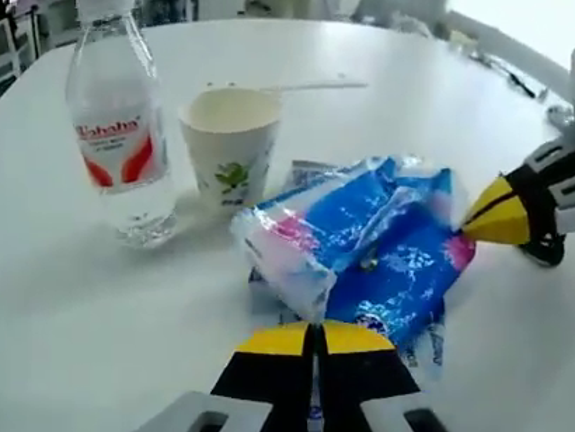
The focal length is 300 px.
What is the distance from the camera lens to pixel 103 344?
14.9 centimetres

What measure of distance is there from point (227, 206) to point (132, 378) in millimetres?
141

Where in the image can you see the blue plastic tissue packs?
[368,251]

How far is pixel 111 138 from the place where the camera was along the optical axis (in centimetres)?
13.1

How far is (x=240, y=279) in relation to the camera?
0.644 ft

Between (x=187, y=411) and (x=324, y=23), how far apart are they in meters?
1.13

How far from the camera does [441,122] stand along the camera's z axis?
0.41 meters

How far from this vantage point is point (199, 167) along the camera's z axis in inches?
7.83

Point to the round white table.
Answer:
(24, 300)

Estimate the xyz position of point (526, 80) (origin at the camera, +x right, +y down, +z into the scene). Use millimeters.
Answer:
(1169, -648, 992)

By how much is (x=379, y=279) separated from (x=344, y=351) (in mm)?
70

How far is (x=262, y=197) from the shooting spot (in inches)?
9.58

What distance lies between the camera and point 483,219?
165mm

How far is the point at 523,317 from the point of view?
0.596ft

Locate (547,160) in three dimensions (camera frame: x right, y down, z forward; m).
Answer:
(0.180, -0.035, 0.145)

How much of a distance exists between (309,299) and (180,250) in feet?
0.39

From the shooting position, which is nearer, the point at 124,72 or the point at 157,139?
the point at 124,72

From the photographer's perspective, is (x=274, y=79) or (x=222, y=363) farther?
(x=274, y=79)
